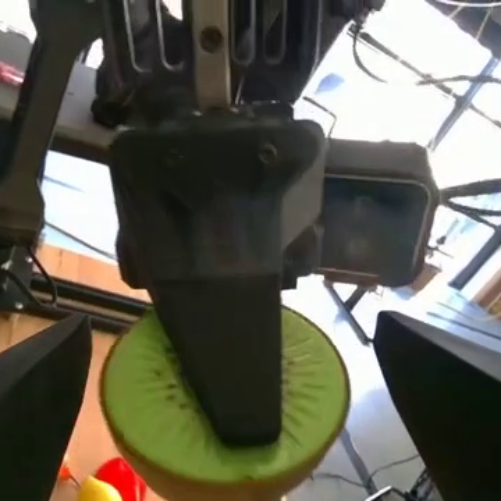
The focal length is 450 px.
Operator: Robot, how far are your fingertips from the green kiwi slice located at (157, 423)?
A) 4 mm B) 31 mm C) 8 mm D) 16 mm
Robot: B
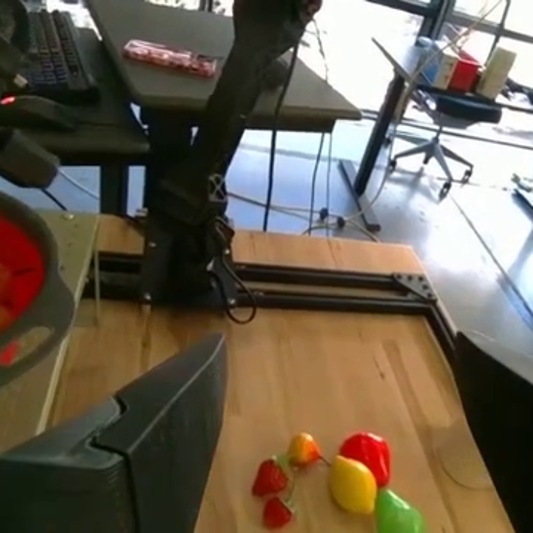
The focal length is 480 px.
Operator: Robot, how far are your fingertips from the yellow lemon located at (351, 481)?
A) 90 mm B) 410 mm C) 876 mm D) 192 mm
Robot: B
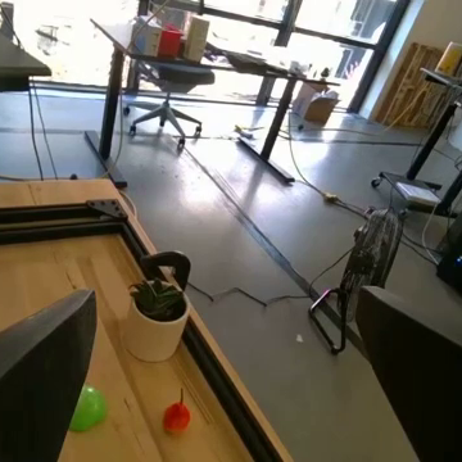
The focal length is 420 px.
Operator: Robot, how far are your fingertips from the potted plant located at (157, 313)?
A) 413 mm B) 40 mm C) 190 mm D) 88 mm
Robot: A
